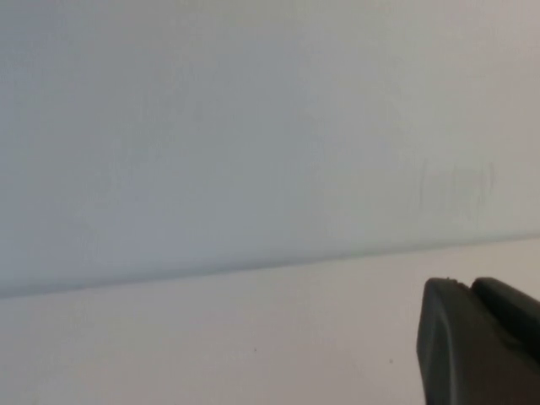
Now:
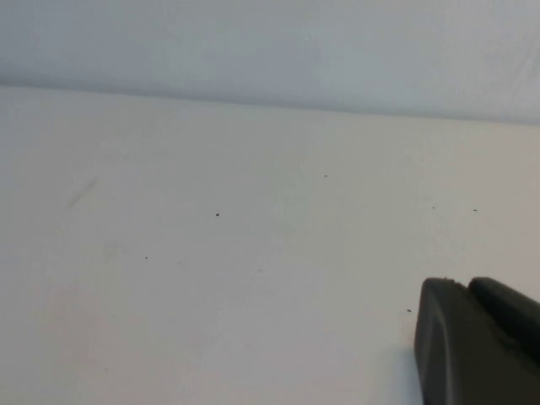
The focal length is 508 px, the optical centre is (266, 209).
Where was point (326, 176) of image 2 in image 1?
[269, 350]
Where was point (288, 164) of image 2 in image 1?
[233, 341]
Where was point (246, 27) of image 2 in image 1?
[175, 214]
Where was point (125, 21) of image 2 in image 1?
[62, 228]
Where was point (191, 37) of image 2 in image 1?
[126, 230]
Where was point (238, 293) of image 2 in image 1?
out of view
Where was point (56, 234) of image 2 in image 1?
out of view
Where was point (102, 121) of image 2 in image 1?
[50, 326]
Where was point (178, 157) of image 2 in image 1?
[128, 355]
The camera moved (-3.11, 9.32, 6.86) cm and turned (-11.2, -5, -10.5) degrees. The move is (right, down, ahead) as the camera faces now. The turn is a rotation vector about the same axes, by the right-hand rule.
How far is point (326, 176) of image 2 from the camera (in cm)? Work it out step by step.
In image 1: (269, 350)
Lens distortion: small
Corrected for the turn = (269, 350) rotated by (11.2, 5, 10.5) degrees = (296, 250)
Disparity in y = 250 - 176 = 74 px
Pixels from centre = 250 - 209 = 41 px
Depth = (focal length × move down - pixels from centre × move ahead) / disparity = (508 × 9.32 - 41 × 6.86) / 74 = (4734.56 - 281.26) / 74 = 4453.3 / 74 = 60.2 cm
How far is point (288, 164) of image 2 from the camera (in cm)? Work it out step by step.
In image 1: (233, 341)
Lens distortion: small
Corrected for the turn = (233, 341) rotated by (11.2, 5, 10.5) degrees = (264, 235)
Disparity in y = 235 - 164 = 71 px
Pixels from centre = 235 - 209 = 26 px
Depth = (focal length × move down - pixels from centre × move ahead) / disparity = (508 × 9.32 - 26 × 6.86) / 71 = (4734.56 - 178.36) / 71 = 4556.2 / 71 = 64.2 cm
